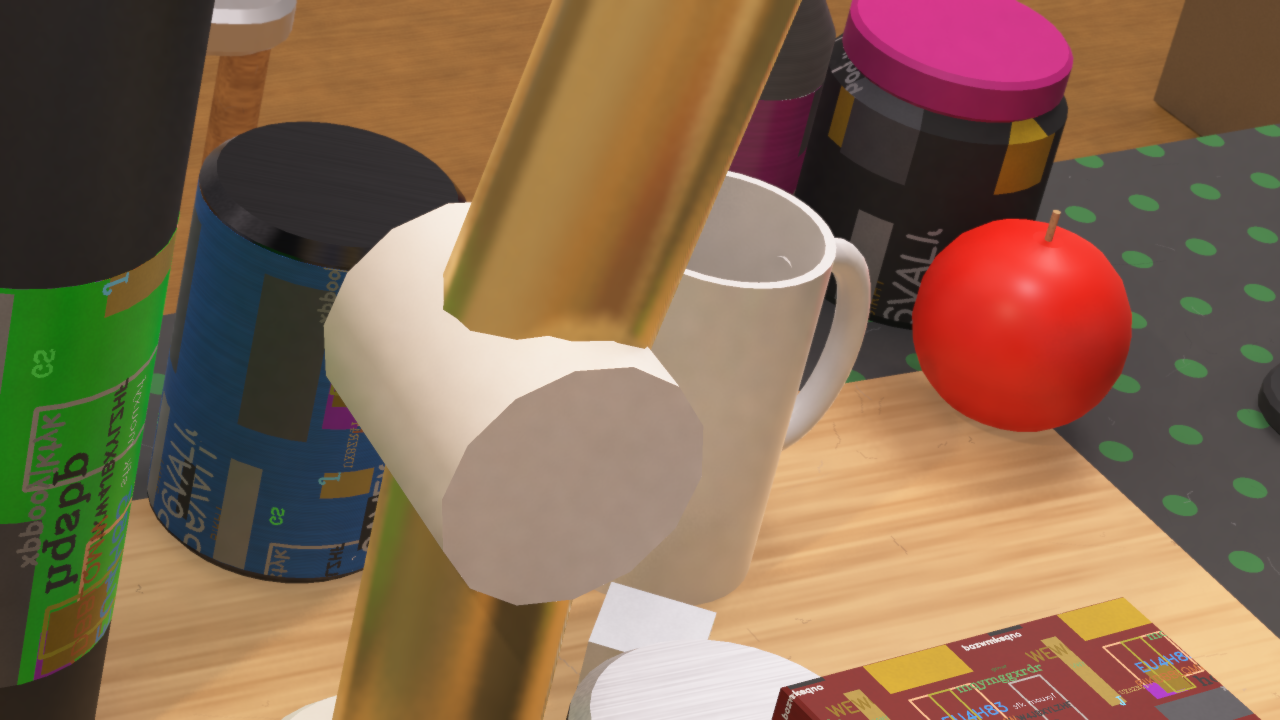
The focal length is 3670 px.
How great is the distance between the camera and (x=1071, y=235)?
3.797 feet

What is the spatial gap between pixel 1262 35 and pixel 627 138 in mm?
2461

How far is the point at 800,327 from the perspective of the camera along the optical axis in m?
1.013

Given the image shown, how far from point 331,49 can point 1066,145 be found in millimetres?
645

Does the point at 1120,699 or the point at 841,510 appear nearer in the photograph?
the point at 1120,699

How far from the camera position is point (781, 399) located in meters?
1.026

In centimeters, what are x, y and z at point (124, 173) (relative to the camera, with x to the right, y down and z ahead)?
(-11.6, -4.2, 82.5)

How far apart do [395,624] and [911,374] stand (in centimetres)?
37.0

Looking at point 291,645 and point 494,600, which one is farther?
point 291,645

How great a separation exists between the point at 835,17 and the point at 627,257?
2.533 m

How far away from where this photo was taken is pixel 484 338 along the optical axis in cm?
81.1

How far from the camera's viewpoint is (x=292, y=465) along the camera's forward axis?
3.261ft

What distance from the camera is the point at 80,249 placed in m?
0.829

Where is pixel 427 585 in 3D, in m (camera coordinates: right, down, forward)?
(-0.049, 0.052, 0.842)

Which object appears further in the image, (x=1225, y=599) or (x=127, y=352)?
(x=1225, y=599)

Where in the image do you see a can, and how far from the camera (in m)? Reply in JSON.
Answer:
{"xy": [258, 350], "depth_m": 0.978}

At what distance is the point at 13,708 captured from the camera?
2.942ft

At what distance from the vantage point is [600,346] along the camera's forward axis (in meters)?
0.808
